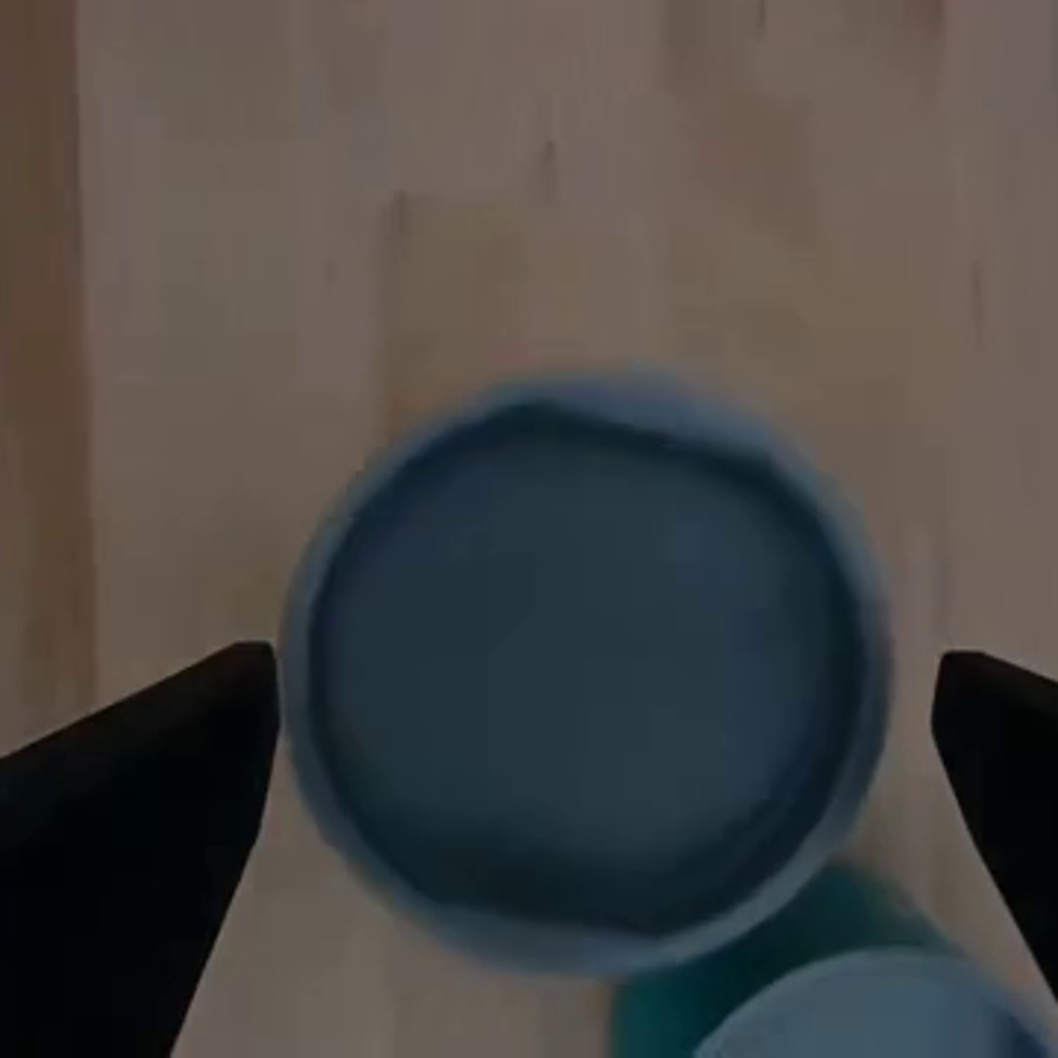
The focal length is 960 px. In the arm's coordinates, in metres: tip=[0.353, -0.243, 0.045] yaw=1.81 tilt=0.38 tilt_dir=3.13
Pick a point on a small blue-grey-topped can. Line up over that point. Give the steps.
Small blue-grey-topped can: pixel (589, 706)
Where the gripper would land: (627, 702)
Offset right in the picture ≈ -0.004 m
Offset up in the picture ≈ 0.000 m
Picture right, in the arm's axes = (cos(yaw), sin(yaw)) = (cos(1.81), sin(1.81)) = (-0.237, 0.972)
Picture up, in the arm's axes = (-sin(yaw), cos(yaw)) = (-0.972, -0.237)
Move = offset right · picture right + offset up · picture up = -0.004 · (-0.237, 0.972) + 0.000 · (-0.972, -0.237) = (0.001, -0.004) m
Target = tip + move = (0.353, -0.243) + (0.001, -0.004) = (0.354, -0.247) m
Distance to move = √(0.001² + (-0.004)²) = 0.004 m
Lined up already (within 0.02 m)? 0.004 < 0.02, so yes
